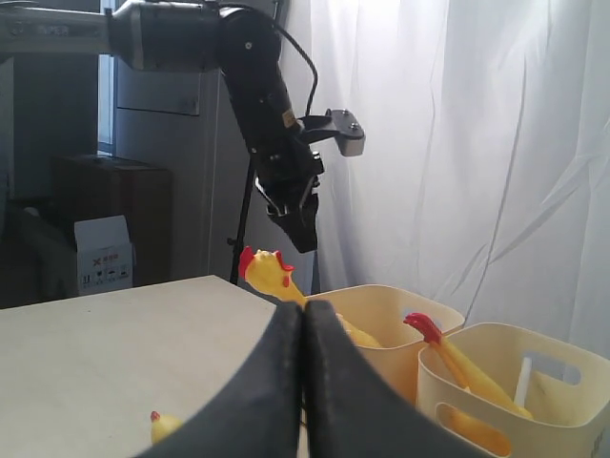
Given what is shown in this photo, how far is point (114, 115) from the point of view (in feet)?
7.950

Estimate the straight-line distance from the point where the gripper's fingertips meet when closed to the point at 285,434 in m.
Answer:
0.056

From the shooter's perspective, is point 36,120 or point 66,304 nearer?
point 66,304

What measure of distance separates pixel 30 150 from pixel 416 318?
2.030 meters

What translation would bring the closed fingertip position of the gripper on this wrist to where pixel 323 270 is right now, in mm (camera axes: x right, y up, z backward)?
(58, -142, -1216)

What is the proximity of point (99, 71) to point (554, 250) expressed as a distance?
2214 millimetres

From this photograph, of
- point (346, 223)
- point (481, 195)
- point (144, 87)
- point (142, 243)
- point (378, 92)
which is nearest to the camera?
point (481, 195)

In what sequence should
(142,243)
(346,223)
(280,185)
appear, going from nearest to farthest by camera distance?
(280,185) < (346,223) < (142,243)

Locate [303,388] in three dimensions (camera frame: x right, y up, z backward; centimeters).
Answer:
(0.0, -3.7, -9.6)

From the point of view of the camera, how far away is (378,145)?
3.456 feet

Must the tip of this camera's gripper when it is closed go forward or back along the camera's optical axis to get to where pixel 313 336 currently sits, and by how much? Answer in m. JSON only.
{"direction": "back", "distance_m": 0.024}

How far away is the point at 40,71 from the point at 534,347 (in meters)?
2.128

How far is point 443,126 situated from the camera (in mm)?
918

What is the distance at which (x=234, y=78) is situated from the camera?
1.337 ft

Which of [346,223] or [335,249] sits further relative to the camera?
[335,249]

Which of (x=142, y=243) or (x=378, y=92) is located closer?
(x=378, y=92)

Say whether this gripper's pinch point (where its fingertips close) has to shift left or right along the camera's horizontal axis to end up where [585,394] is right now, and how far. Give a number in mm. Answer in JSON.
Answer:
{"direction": "right", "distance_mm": 357}

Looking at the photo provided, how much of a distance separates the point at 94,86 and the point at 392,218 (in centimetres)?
174.7

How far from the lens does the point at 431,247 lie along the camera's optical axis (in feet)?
3.110

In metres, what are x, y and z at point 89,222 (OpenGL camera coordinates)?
(-0.751, -0.046, -1.657)

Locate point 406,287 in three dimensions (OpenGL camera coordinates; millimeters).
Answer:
(220, -166, -1002)

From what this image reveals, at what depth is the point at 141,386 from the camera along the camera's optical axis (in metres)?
0.677

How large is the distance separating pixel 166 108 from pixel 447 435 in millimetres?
2168

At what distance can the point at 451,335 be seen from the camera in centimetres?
60.7

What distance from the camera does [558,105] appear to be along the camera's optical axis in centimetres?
75.7

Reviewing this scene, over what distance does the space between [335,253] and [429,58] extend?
567 millimetres

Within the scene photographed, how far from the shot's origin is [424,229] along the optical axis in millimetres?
959
